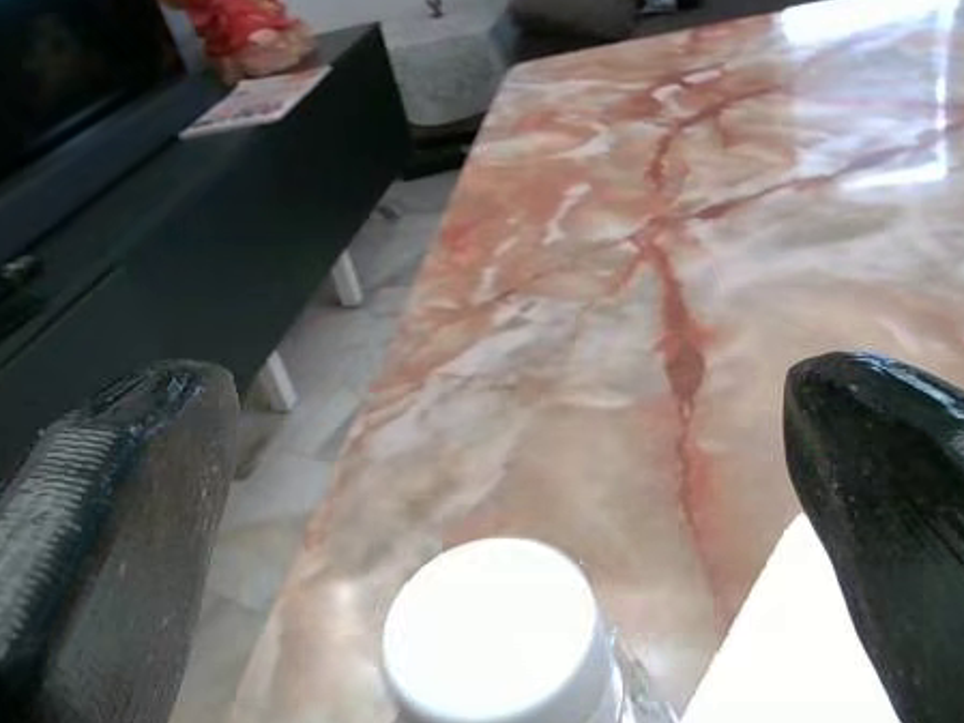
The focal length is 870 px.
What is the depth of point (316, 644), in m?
0.292
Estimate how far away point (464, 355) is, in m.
0.421
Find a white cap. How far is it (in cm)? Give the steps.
Position in the image: (501, 672)
Edges: (395, 701), (605, 631)
Size in pixels = √((605 - 395)² + (701 - 631)²) = 221 px
Real size ≈ 2.8 cm
Distance from the camera = focal length × real size / size in pixels = 870 × 2.8 / 221 = 11.0 cm
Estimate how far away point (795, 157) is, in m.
0.509
